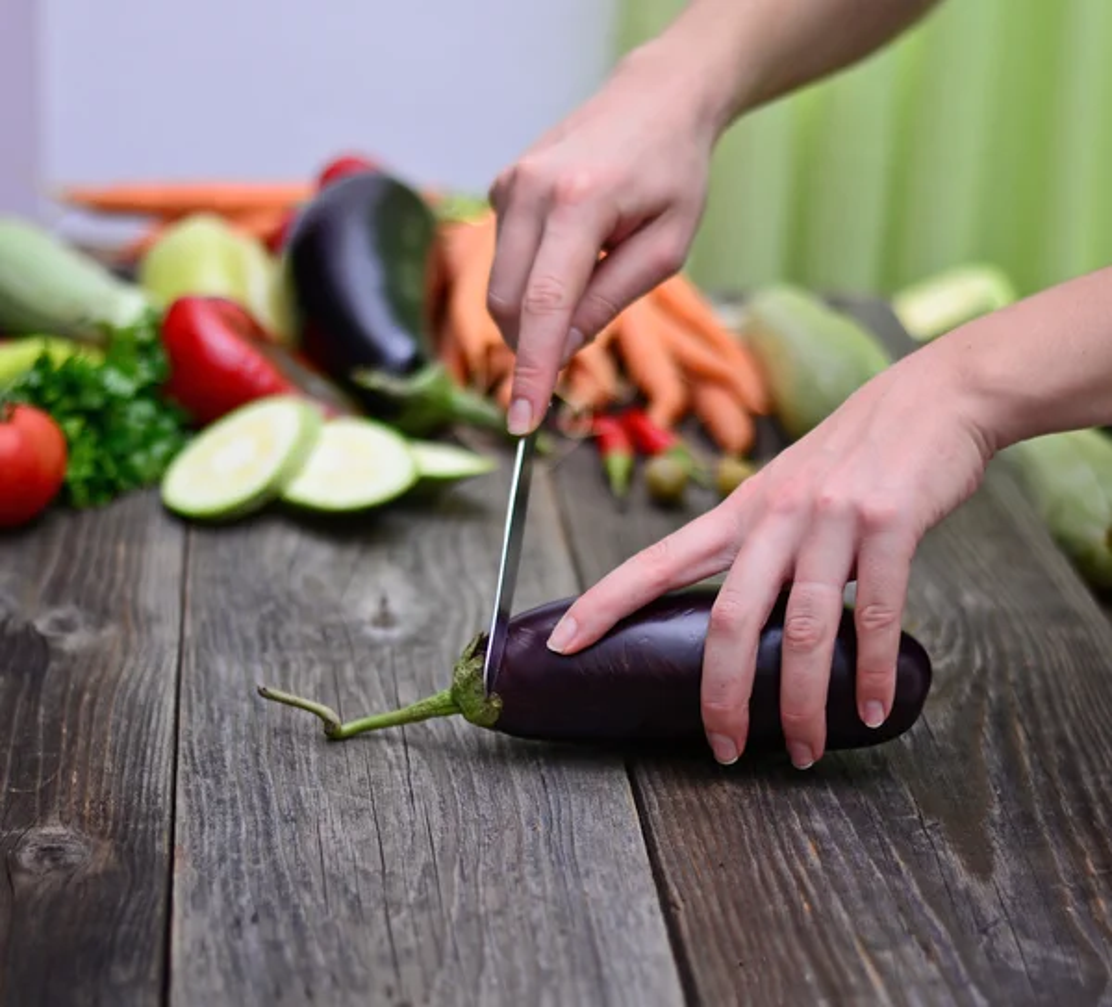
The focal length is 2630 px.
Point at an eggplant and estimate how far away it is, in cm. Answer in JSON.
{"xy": [644, 681], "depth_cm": 89.4}
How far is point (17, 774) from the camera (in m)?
0.895
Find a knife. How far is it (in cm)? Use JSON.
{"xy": [510, 557], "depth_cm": 92.2}
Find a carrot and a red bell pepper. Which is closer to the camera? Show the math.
Carrot: at (186, 197), depth ≈ 152.2 cm
Red bell pepper: at (232, 362), depth ≈ 118.4 cm
Compare the depths: 118.4 < 152.2
Answer: red bell pepper
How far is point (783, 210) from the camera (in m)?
1.907
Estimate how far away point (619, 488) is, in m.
1.170
